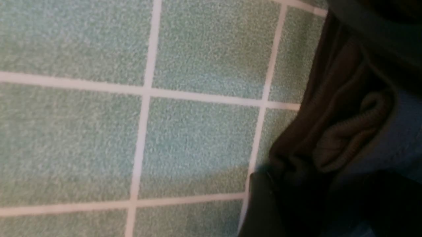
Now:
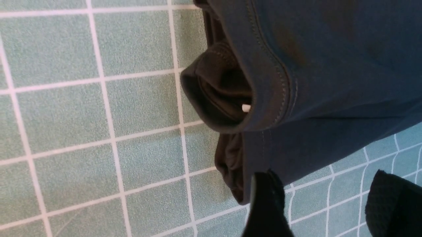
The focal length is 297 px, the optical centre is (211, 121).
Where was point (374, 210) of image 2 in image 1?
on the gripper
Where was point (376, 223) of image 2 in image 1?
on the gripper
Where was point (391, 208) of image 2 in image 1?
on the gripper
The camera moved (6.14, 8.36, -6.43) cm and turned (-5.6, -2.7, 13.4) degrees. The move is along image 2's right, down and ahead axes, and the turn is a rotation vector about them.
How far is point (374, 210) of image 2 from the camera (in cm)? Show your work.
Match in image 1: it moves with the camera, so can't triangulate
Depth: about 11.7 cm
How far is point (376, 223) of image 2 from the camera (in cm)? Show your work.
Match in image 1: it moves with the camera, so can't triangulate
Depth: about 11.5 cm
